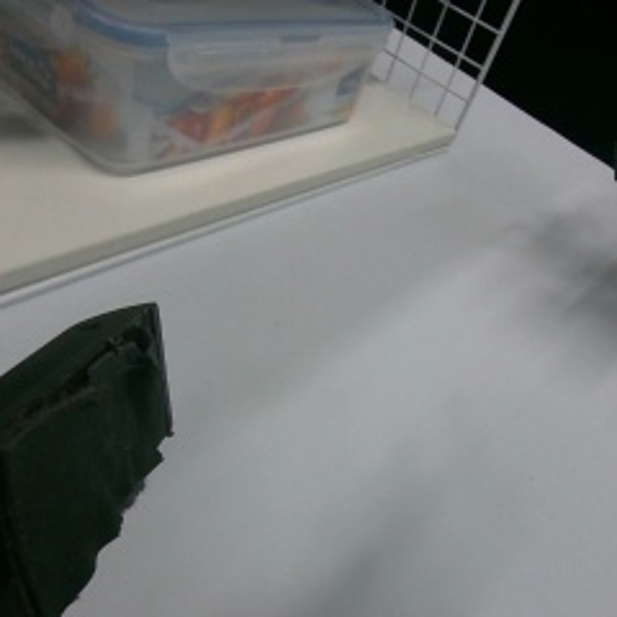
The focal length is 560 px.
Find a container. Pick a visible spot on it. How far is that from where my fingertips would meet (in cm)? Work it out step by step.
Where the fingertips would meet: pixel (433, 345), depth ≈ 11.4 cm
Container: pixel (168, 83), depth ≈ 22.7 cm
Forward = object depth - fingertip depth = 22.7 - 11.4 = 11.3 cm
Right of the fingertips ≈ -9.8 cm
Down from the fingertips ≈ -10.0 cm
Straight-line distance = sqrt(forward^2 + right^2 + down^2) = sqrt(11.3^2 + (-9.8)^2 + (-10.0)^2) = 18.0 cm
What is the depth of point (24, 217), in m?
0.210
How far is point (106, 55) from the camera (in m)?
0.209
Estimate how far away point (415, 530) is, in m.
0.190
